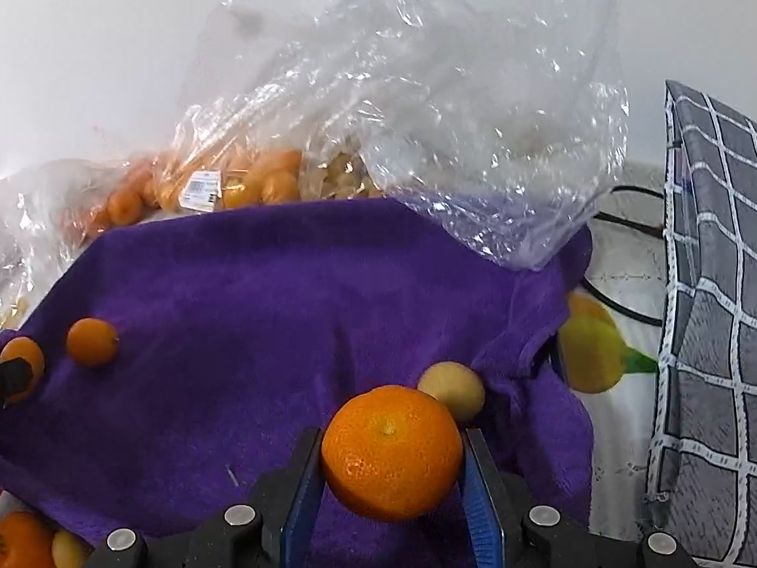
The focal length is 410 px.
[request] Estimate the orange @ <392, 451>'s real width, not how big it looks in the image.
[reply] 3.8 centimeters
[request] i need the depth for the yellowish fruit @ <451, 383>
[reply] 14.7 centimeters
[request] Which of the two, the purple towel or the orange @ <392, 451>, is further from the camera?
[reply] the purple towel
